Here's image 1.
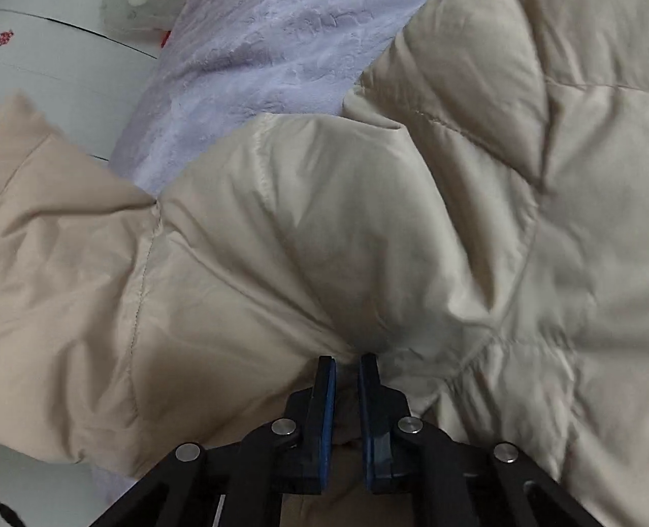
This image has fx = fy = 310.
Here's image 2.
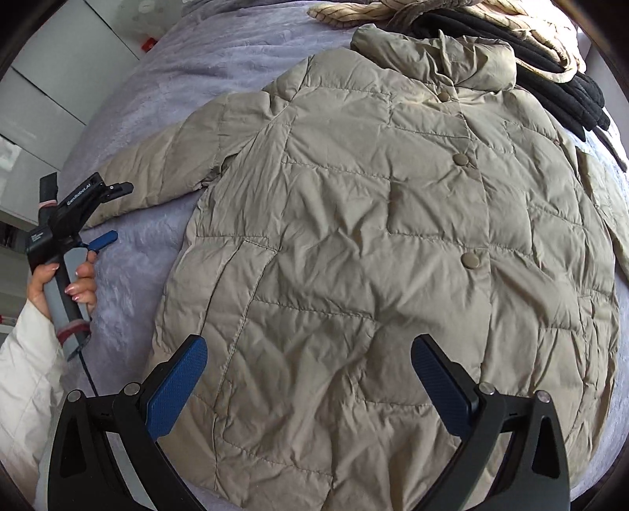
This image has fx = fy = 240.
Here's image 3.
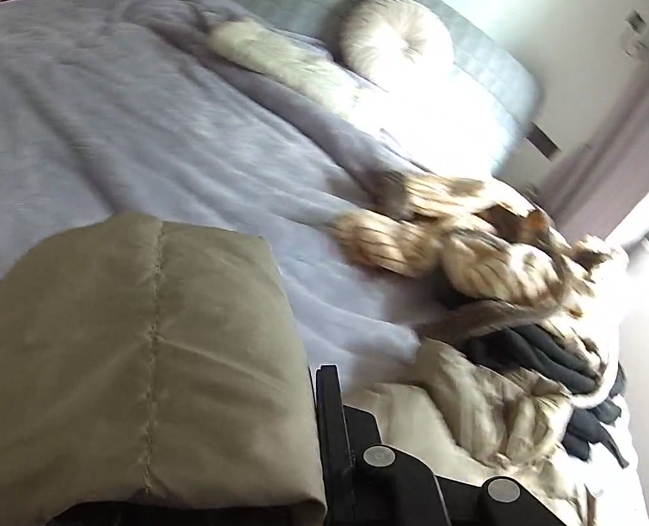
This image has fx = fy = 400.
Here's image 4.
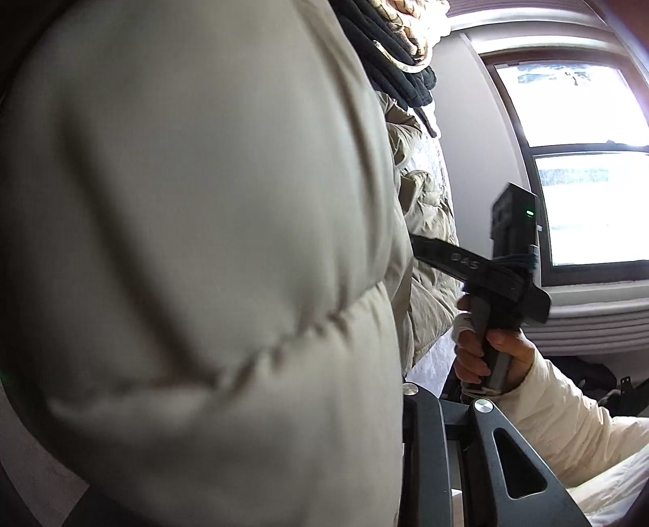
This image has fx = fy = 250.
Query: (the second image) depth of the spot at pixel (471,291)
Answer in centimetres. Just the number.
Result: 14.6
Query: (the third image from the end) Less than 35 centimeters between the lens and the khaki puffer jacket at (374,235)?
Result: Yes.
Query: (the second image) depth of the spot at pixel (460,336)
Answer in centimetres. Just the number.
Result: 13.7
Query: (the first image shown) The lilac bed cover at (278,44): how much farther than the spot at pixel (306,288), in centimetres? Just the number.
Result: 6.5
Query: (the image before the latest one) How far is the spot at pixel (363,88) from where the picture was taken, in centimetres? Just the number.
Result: 104.0
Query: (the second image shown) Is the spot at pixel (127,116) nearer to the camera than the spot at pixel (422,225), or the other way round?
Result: spot at pixel (422,225)
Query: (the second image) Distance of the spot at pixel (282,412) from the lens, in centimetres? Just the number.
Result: 14.8
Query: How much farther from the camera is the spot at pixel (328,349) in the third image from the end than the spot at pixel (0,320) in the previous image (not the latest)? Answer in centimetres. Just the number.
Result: 7.6
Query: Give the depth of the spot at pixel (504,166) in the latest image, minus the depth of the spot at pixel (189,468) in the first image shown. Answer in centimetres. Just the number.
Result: 88.7
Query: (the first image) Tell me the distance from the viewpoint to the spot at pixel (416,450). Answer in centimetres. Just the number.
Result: 6.2
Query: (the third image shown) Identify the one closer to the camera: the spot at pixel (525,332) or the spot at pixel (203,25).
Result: spot at pixel (525,332)
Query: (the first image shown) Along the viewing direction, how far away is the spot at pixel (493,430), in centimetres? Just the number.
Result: 7.8
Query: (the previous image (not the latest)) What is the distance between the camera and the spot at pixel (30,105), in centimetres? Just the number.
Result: 42.3
